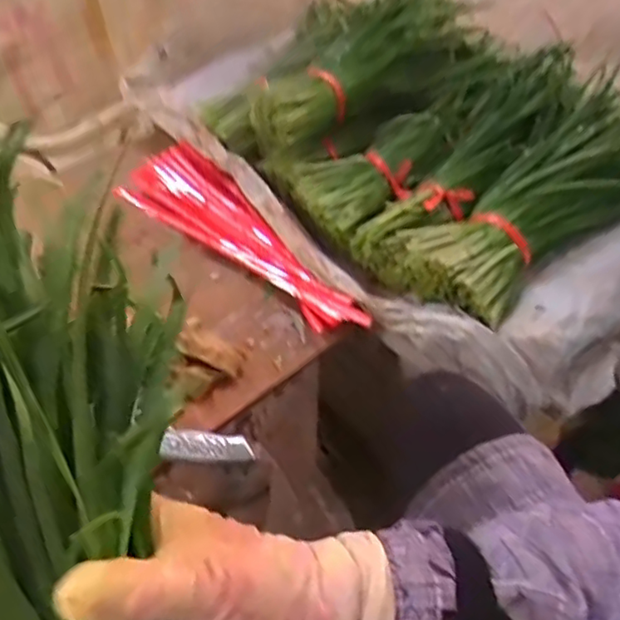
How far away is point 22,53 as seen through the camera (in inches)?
44.41

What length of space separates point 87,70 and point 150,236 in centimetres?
71.9

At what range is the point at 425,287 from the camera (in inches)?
25.41

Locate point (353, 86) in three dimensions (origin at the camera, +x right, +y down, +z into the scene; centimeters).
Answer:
(5.6, -28.9, 78.9)

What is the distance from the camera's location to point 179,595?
0.243 metres

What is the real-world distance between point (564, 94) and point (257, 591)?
2.219 ft

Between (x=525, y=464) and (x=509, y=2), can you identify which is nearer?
(x=525, y=464)

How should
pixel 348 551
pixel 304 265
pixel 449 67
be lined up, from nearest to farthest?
1. pixel 348 551
2. pixel 304 265
3. pixel 449 67

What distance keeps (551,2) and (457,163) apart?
1.654ft

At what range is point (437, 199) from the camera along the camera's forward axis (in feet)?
2.226

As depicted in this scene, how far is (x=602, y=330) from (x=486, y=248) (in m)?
0.157

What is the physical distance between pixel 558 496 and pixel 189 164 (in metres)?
0.537

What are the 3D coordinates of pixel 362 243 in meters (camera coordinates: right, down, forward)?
(0.058, -0.074, 0.673)

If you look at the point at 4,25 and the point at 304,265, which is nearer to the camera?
the point at 304,265

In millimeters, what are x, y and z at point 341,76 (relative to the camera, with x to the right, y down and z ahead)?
(40, -289, 756)

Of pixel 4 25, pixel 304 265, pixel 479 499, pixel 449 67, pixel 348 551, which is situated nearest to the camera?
pixel 348 551

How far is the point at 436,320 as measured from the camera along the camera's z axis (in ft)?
1.957

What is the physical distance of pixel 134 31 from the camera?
1.250 m

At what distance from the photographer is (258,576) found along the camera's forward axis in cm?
26.7

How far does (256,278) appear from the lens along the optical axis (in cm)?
66.0

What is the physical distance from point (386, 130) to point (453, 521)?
0.474 metres

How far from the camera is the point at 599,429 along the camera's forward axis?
2.978ft

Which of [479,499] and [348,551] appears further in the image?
[479,499]
